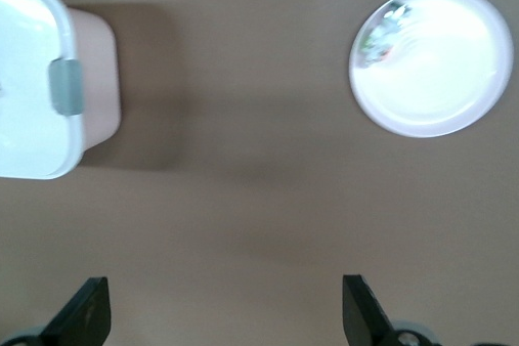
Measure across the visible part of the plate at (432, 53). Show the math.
Physical span ≈ 19.1 cm
Opposite edges: (350, 61), (512, 61)
Span in the image = 512 - 350 = 162 px
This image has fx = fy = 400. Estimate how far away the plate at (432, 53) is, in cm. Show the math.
Depth = focal length · physical span / span in the image = 400 · 19.1 / 162 = 47.2 cm
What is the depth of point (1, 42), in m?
0.475
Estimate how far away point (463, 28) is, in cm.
48.6
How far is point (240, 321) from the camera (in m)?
0.655
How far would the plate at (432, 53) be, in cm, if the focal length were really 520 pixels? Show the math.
Depth = focal length · physical span / span in the image = 520 · 19.1 / 162 = 61.3 cm
